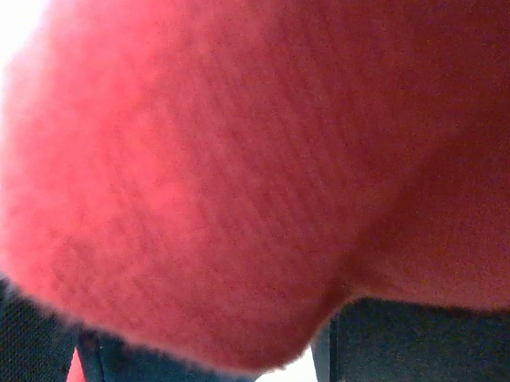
distance from fingertips to the red garment at (400, 87): 10.8 cm
